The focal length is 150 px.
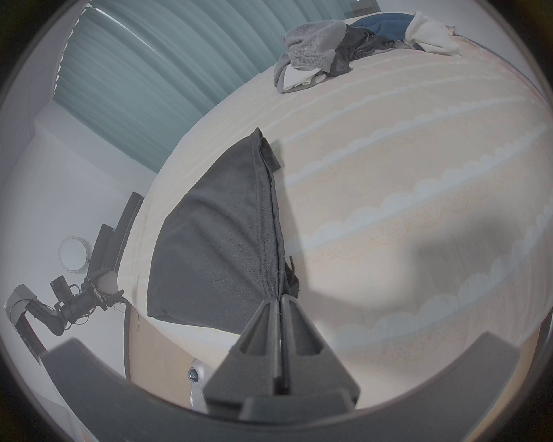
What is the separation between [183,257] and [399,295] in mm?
228

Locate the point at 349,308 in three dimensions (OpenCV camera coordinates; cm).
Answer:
(4.7, 5.7, 8.2)

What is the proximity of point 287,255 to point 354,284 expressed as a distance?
57 mm

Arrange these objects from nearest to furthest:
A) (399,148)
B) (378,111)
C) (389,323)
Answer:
1. (389,323)
2. (399,148)
3. (378,111)

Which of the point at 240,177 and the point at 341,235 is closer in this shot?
the point at 341,235

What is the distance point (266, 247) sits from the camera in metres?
0.120

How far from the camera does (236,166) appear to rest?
0.181 m

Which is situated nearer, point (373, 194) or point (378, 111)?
point (373, 194)

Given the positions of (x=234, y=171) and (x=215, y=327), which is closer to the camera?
(x=215, y=327)

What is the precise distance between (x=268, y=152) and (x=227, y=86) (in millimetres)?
1627

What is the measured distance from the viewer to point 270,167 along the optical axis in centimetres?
17.2

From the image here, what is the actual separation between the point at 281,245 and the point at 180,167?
1.998 ft

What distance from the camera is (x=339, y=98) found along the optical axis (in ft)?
0.590

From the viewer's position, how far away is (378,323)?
69mm

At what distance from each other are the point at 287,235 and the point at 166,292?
0.639ft

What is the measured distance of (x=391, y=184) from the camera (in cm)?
9.9

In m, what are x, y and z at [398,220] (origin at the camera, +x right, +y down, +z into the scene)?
(0.086, 0.000, 0.088)

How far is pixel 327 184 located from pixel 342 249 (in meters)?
0.063

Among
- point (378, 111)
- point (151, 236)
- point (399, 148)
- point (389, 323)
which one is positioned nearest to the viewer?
point (389, 323)

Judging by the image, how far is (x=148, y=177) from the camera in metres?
1.920

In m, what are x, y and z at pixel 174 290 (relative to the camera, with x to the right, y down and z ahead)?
(-0.134, 0.091, 0.163)

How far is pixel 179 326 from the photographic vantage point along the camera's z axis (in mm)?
153

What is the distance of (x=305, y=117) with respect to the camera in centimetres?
20.1
